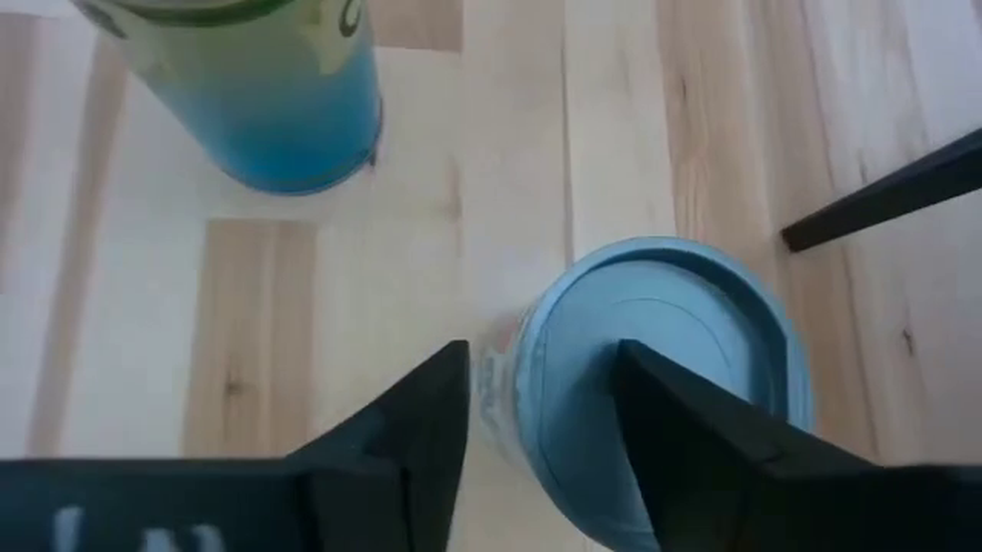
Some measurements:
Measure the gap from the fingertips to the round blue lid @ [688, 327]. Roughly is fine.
0.03 m.
